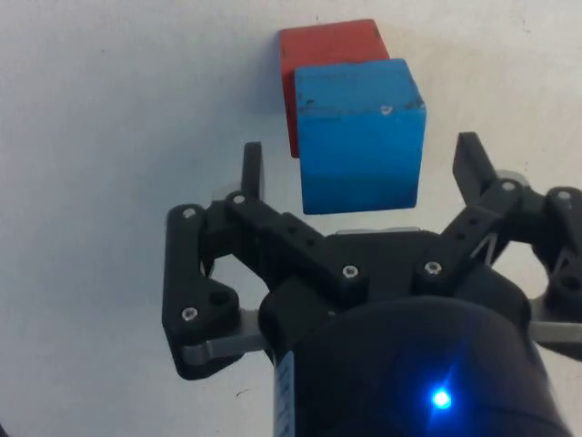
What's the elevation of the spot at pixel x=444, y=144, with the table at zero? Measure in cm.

0.0

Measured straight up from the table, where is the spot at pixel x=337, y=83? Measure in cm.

7.2

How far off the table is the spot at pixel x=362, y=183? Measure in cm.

10.1

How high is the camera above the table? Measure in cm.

29.2

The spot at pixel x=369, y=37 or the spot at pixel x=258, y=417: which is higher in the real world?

spot at pixel x=369, y=37

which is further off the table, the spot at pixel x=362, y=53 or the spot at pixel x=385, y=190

spot at pixel x=385, y=190

